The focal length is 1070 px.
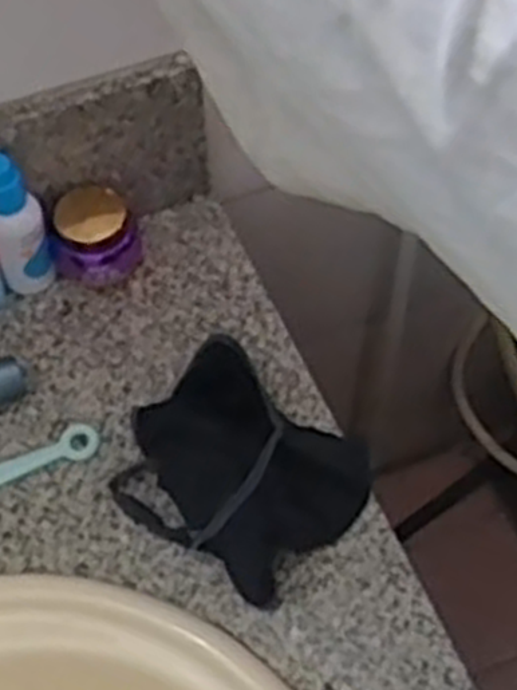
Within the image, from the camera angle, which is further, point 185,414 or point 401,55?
point 185,414

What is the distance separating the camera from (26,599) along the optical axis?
72.6cm

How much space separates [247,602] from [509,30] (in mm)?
548

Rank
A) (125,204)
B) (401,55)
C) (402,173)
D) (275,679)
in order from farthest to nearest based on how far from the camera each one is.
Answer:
1. (125,204)
2. (275,679)
3. (402,173)
4. (401,55)

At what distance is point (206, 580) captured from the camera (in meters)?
0.745

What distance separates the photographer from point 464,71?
10.63 inches

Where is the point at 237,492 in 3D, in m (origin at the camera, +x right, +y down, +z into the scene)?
(-0.014, 0.101, 0.738)

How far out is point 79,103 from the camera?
78.8 centimetres

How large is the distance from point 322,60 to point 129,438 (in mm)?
533

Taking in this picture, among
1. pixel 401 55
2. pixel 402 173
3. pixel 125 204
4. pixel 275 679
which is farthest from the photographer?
pixel 125 204

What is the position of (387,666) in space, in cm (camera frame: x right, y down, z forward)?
(8.6, 21.3, 71.7)

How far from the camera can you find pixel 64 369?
2.744 feet

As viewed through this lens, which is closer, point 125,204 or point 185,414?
point 185,414

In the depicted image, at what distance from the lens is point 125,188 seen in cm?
88.3

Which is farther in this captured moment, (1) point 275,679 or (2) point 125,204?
(2) point 125,204

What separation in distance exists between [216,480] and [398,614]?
154 mm

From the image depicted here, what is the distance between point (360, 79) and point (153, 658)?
50.9 cm

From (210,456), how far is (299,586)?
108 mm

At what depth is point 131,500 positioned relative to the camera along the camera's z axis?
2.546 ft

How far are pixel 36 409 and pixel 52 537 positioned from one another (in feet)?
0.348

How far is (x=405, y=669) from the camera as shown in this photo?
716 millimetres

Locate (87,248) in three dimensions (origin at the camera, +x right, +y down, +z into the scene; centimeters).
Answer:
(-13.4, -7.6, 83.3)

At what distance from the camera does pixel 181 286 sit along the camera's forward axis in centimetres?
87.5
